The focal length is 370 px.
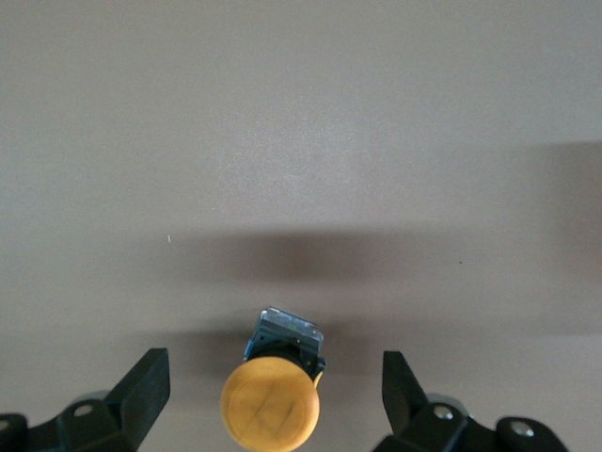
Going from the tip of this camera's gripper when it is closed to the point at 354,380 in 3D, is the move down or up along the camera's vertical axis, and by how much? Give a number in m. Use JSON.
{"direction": "down", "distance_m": 0.032}

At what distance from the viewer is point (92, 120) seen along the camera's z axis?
21.1cm

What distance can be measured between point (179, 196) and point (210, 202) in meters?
0.019

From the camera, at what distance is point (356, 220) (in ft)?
0.694

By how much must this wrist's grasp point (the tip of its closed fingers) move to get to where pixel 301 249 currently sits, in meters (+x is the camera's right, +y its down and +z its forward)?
(0.010, -0.047, 0.049)

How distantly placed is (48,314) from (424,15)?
0.926ft

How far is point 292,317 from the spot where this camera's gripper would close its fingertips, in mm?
51

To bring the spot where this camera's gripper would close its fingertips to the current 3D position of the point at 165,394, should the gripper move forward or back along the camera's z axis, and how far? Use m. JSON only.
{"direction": "back", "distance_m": 0.018}

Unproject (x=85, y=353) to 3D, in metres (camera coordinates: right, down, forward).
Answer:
(-0.133, 0.077, 0.219)

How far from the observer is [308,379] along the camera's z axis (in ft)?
0.461

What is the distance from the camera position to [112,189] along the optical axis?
0.214 meters

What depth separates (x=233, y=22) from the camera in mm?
206

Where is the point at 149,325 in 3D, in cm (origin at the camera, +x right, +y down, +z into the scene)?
(-9.3, 5.9, 21.8)

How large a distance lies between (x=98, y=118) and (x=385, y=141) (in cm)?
16.8

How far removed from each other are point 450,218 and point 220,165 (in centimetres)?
13.7

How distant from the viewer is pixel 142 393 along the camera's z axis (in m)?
0.124

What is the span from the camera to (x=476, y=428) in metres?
0.104

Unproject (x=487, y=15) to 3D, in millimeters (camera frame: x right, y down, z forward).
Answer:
(104, -119, 203)

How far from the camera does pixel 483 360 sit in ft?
0.703

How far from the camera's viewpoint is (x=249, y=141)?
8.28 inches

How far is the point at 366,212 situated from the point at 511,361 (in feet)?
0.406

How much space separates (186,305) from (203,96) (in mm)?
123
